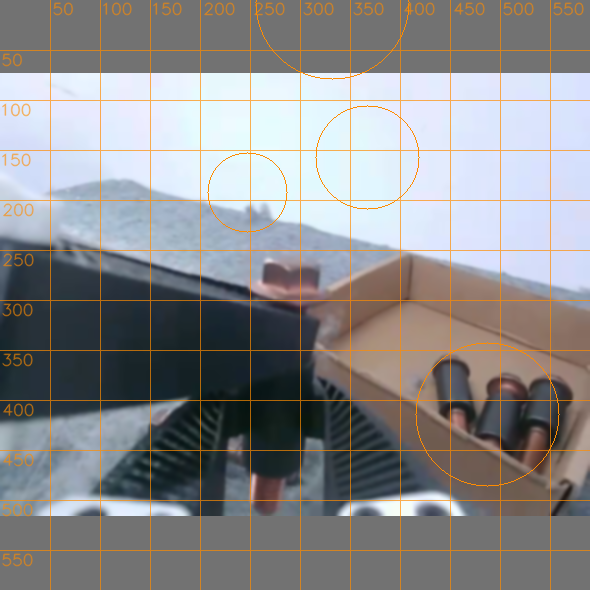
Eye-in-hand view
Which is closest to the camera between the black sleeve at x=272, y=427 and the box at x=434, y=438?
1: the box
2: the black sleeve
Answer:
2: the black sleeve
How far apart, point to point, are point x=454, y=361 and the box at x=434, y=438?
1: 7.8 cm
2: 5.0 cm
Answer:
1: 7.8 cm
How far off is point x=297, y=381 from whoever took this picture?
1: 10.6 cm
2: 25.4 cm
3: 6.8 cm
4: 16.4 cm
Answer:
1: 10.6 cm
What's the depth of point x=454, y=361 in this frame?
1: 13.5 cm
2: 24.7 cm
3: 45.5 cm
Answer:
2: 24.7 cm
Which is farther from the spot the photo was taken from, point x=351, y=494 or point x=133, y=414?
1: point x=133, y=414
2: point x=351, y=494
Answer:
1: point x=133, y=414
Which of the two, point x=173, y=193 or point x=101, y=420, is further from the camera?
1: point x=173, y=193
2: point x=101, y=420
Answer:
1: point x=173, y=193
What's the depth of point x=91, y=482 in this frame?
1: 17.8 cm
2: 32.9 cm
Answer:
1: 17.8 cm
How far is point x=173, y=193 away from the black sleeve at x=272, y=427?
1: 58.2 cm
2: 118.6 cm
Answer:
1: 58.2 cm
